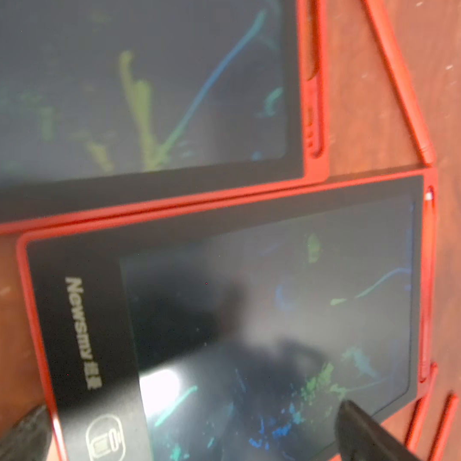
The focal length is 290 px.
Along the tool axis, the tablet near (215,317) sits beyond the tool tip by three centimetres.
